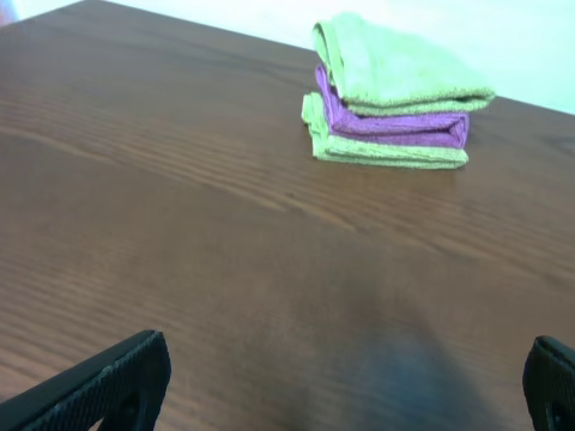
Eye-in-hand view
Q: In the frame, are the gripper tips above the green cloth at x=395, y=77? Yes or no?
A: no
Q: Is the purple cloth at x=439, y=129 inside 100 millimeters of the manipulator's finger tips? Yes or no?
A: no
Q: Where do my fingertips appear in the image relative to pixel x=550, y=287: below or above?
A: below
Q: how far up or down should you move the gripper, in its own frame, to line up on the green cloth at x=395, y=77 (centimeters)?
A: up: 3.0 centimeters
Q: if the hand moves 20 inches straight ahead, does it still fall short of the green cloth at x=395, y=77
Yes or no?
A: no
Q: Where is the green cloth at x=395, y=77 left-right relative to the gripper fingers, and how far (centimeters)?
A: right: 4.7 centimeters
